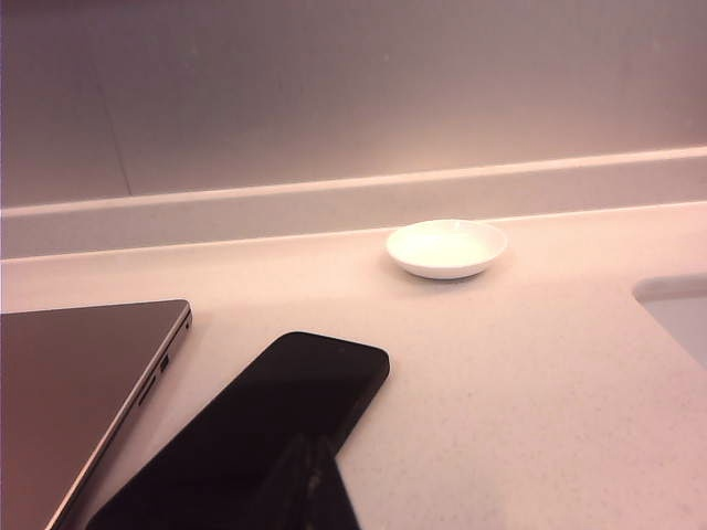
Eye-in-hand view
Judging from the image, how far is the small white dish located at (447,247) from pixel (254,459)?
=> 10.8 inches
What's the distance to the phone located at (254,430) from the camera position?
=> 10.2 inches
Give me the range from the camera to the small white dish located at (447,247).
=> 17.9 inches
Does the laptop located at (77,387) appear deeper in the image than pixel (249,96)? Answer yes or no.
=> no
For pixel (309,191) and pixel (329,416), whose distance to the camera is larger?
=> pixel (309,191)
